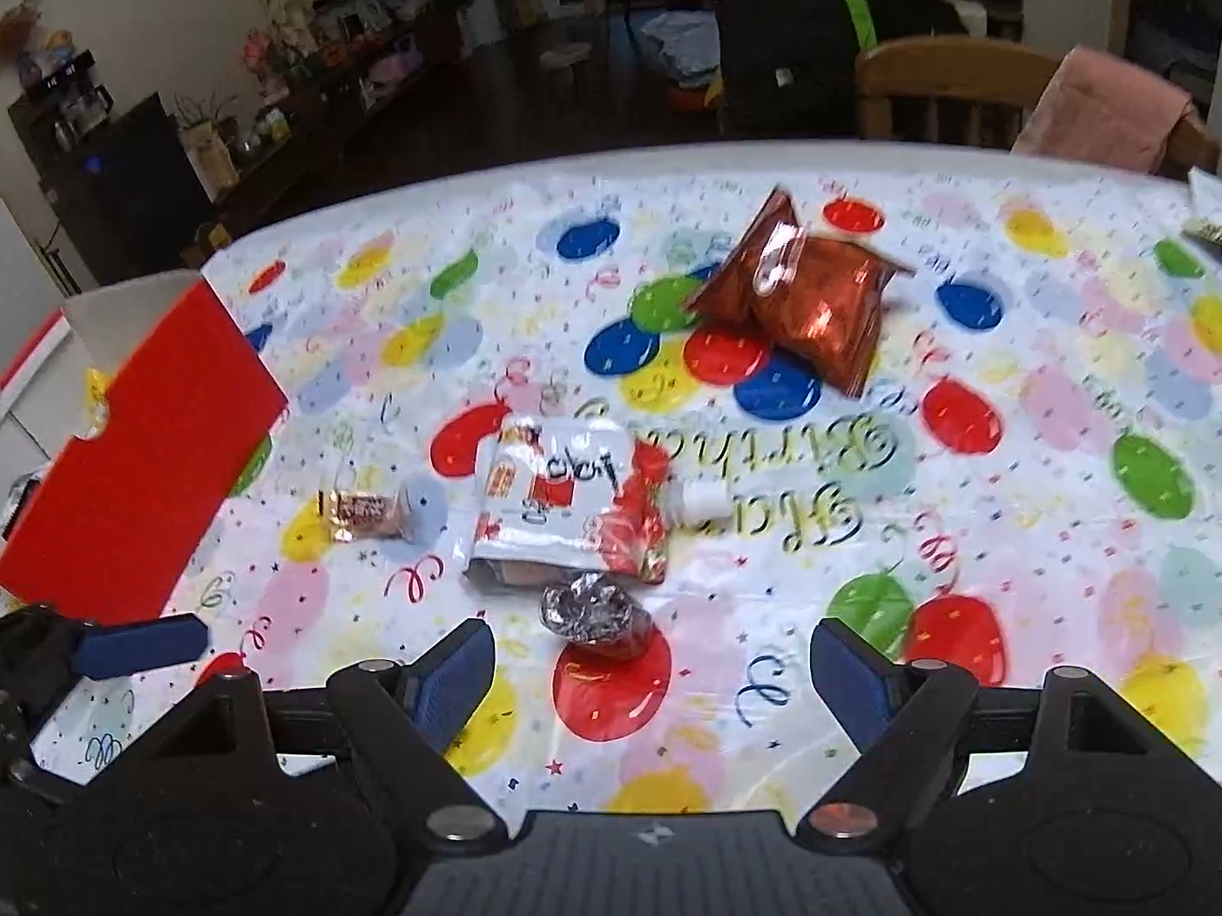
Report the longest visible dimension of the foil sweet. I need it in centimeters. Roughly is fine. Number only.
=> 4
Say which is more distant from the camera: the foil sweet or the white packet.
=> white packet
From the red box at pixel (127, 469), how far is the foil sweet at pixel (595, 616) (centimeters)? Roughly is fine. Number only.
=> 26
